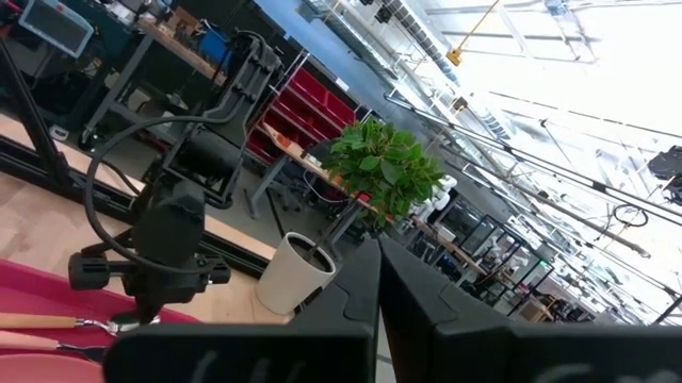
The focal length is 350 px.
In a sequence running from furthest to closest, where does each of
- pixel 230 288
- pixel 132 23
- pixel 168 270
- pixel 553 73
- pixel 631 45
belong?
1. pixel 553 73
2. pixel 631 45
3. pixel 132 23
4. pixel 230 288
5. pixel 168 270

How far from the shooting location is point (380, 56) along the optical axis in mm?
4928

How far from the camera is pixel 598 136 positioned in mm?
4445

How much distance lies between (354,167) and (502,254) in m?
5.038

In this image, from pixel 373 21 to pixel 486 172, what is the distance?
2.860m

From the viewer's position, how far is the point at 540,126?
4.999 m

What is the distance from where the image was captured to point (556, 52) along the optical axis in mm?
3921

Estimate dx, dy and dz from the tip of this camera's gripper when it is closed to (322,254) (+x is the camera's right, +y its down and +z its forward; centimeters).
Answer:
(-5.0, 11.0, 61.1)

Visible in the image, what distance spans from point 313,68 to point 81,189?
3435 mm

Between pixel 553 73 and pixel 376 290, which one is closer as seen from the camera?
pixel 376 290

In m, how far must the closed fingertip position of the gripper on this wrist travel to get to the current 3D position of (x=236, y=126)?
0.346

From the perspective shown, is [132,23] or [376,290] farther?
[132,23]

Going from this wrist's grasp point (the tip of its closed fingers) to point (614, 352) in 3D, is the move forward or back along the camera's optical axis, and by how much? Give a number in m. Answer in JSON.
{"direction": "back", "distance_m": 0.074}

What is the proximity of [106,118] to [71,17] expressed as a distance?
0.920 meters

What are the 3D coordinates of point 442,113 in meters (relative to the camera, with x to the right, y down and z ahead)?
(1.592, -1.252, 5.398)

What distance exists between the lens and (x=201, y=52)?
109.66 inches

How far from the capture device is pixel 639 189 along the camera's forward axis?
4.416 metres

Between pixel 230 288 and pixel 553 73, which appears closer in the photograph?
pixel 230 288

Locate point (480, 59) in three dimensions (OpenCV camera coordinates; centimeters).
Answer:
(203.9, -197.1, 503.8)

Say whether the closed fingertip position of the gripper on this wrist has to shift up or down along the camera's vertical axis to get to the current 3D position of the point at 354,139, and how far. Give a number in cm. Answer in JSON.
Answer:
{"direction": "up", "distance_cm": 10.3}

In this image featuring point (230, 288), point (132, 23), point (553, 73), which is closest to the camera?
point (230, 288)

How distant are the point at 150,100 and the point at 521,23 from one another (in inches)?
159.51

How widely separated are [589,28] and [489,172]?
2.406 metres

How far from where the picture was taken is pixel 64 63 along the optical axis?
2.239 metres

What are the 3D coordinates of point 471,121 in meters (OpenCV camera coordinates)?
(2.057, -1.126, 5.428)

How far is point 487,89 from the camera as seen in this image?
17.375 feet

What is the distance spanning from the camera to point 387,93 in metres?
5.305
